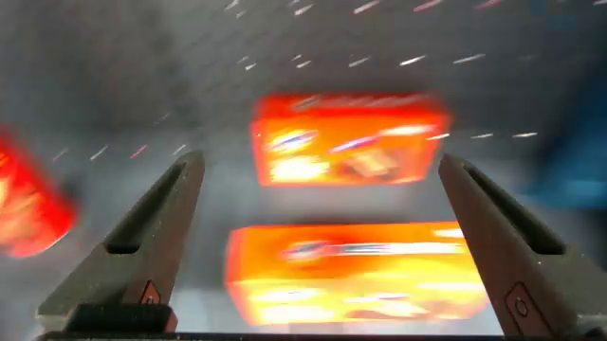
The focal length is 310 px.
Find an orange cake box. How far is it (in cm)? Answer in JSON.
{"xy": [334, 138], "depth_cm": 33.9}
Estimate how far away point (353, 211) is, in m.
0.368
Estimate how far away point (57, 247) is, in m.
0.343
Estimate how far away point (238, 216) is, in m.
0.368
